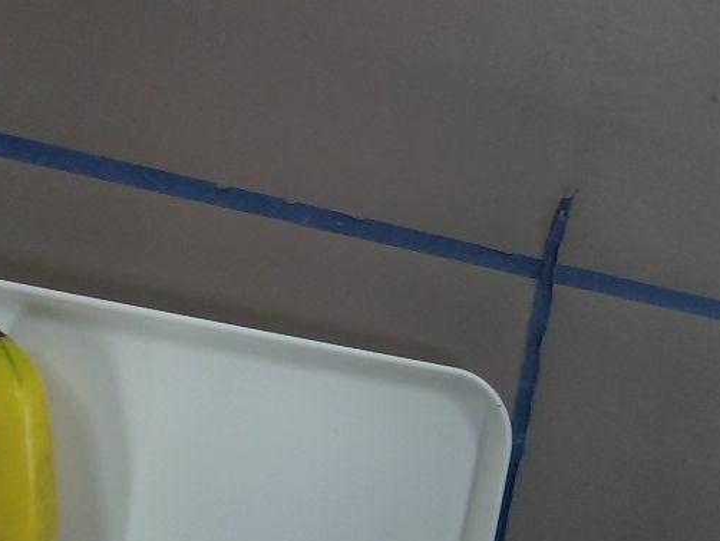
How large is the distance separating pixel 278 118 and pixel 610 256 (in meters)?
0.182

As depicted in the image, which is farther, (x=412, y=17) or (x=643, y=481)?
(x=643, y=481)

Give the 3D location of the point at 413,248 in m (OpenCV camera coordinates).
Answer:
(0.026, -0.010, 0.321)

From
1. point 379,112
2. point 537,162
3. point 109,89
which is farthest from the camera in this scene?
point 537,162

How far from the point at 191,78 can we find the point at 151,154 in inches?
1.54

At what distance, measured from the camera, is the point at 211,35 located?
299 mm

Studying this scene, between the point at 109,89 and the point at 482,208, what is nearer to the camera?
the point at 109,89

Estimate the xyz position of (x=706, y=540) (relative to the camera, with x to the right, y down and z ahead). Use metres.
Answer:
(0.182, 0.142, 0.358)

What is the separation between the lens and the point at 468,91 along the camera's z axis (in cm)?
33.1

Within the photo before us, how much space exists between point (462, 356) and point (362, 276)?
2.49 inches

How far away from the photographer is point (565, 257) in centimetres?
34.1

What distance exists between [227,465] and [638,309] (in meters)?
0.221

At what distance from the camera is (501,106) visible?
33.5cm

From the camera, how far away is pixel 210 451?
291mm

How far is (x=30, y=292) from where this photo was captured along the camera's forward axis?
267 millimetres

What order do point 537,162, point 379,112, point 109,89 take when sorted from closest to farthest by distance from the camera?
point 109,89
point 379,112
point 537,162

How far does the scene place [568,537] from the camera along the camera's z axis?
1.107 ft

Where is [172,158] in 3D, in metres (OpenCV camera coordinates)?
(-0.083, -0.050, 0.293)

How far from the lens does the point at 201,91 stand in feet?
0.975

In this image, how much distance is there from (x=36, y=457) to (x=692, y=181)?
13.40 inches

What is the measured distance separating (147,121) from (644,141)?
0.251 meters

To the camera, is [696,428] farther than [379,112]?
Yes

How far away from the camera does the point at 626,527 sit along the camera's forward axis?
346 mm
